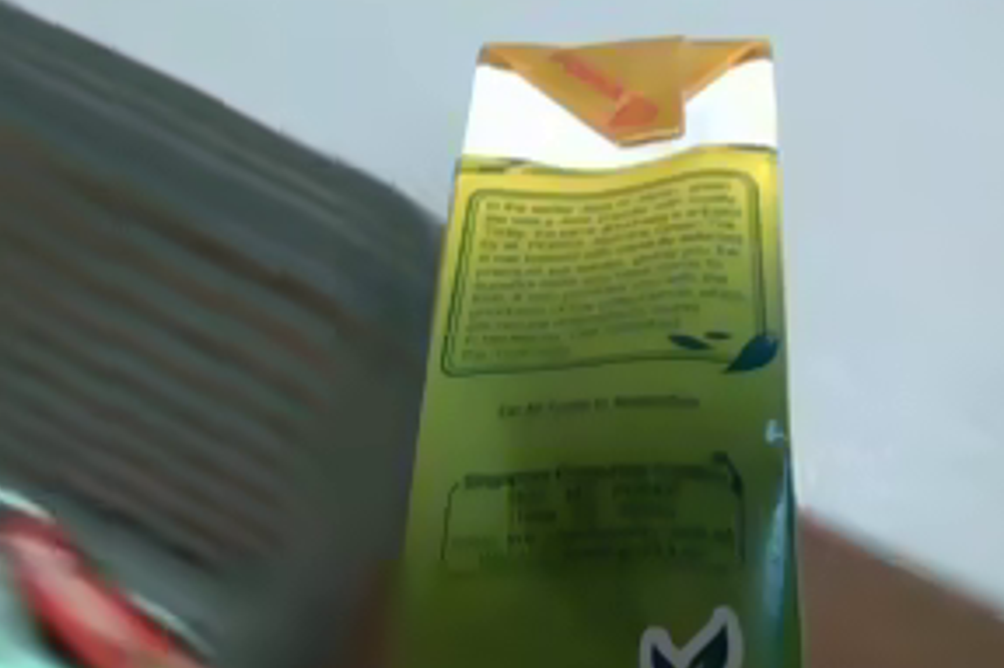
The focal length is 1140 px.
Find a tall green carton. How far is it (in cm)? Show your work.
Location: (613, 372)
Endpoints: (407, 536), (792, 536)
Span in pixels = 792 - 407 = 385 px
Physical span ≈ 3.0 cm
Distance from the camera = focal length * physical span / span in pixels = 1140 * 3.0 / 385 = 8.9 cm
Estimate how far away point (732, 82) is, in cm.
11.8
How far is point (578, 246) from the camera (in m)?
0.11
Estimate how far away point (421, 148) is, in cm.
62.6
